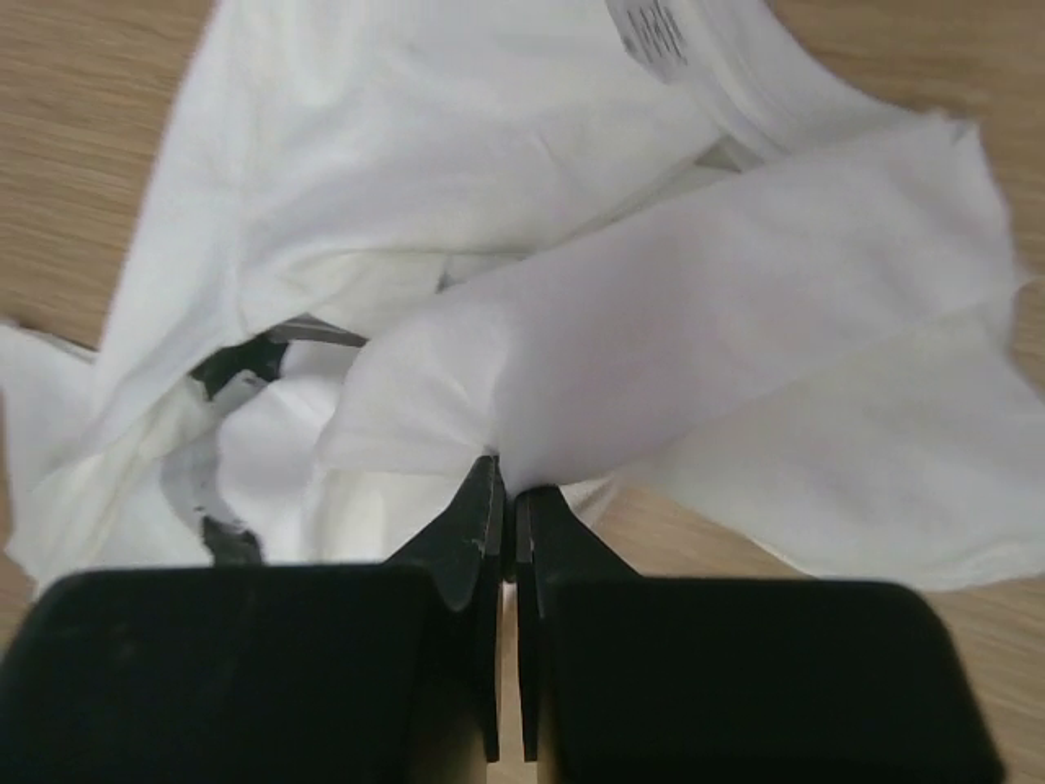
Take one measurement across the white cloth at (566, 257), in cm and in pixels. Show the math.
Real size ≈ 34.2 cm
Edges: (117, 293), (1004, 222)
Size in pixels = √((1004 − 117)² + (293 − 222)²) = 890 px
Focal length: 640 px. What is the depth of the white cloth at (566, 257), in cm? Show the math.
Distance = focal length × real size / size in pixels = 640 × 34.2 / 890 = 24.6 cm
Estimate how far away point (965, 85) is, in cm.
18.0
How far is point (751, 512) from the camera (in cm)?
22.4
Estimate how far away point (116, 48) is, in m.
0.269
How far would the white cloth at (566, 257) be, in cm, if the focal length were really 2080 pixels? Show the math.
Distance = focal length × real size / size in pixels = 2080 × 34.2 / 890 = 79.9 cm
